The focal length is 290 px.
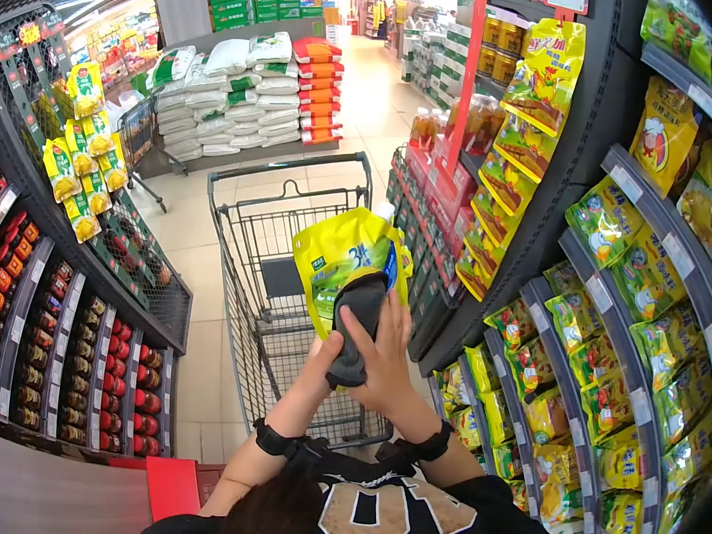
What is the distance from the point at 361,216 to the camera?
0.327 metres

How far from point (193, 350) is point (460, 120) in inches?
65.64

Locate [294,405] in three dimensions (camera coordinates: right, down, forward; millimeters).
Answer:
(-67, 161, 307)

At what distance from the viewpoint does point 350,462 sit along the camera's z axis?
610 millimetres

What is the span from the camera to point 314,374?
29.7 centimetres

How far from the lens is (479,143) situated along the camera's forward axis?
2.604 ft

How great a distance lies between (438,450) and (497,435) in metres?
0.770

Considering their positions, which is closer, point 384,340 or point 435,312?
point 384,340

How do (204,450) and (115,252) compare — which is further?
(204,450)

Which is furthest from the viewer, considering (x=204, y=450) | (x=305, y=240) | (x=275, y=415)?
(x=204, y=450)

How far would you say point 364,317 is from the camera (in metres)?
0.302

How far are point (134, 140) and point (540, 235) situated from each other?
2552 mm

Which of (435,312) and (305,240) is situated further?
(435,312)

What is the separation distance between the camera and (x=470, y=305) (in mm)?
890

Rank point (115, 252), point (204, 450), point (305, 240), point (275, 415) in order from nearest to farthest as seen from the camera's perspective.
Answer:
point (305, 240) < point (275, 415) < point (115, 252) < point (204, 450)

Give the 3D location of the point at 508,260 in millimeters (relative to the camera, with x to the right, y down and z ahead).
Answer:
(383, -13, 662)

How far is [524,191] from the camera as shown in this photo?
53.0 centimetres

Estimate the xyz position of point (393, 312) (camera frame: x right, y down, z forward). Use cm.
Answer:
(4.3, 5.1, 32.8)

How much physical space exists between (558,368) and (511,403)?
0.251 metres

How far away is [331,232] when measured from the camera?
30.1 centimetres

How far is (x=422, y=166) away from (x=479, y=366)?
83.8 centimetres

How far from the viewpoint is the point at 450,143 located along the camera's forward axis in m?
0.897

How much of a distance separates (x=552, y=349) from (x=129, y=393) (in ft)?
4.871
